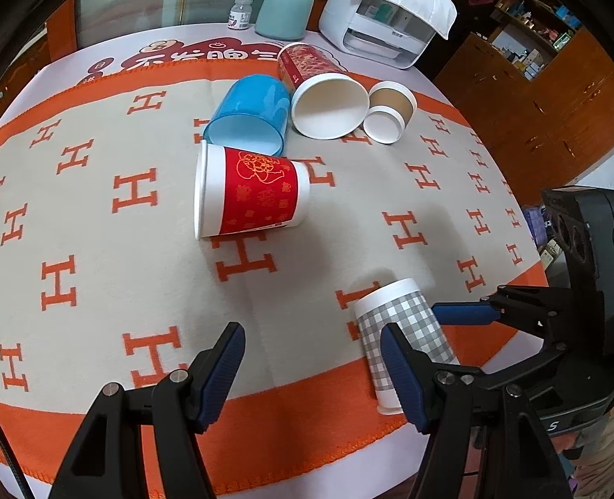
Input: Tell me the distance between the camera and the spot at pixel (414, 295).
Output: 0.163 meters
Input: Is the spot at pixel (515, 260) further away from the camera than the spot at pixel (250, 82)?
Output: yes
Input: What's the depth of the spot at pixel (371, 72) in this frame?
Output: 0.441 meters
